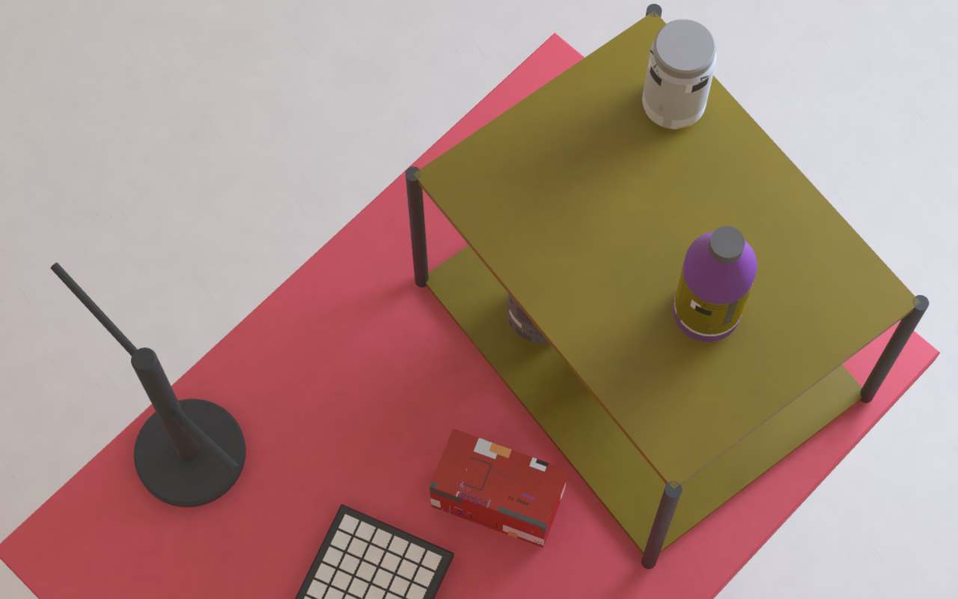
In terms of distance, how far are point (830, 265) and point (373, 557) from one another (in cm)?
55.8

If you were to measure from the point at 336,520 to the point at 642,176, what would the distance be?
487mm

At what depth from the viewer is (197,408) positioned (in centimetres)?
198.1

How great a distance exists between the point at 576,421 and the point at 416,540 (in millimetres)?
214

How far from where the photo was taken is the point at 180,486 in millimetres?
1949

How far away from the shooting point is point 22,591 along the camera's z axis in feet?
9.443

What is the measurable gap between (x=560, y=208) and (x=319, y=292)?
0.374m

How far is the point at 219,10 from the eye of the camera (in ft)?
10.716

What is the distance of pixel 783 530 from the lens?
291.2 centimetres

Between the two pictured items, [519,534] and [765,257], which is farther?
[519,534]

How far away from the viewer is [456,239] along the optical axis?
81.47 inches

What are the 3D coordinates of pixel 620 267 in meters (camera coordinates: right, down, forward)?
(0.134, -0.030, 1.761)

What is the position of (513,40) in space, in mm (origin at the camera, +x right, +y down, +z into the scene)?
(61, -454, 3243)

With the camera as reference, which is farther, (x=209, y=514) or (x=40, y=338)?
(x=40, y=338)

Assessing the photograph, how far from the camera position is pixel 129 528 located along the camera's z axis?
1947 mm

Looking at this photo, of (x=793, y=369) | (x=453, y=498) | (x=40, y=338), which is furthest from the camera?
(x=40, y=338)

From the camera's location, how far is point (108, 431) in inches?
117.15
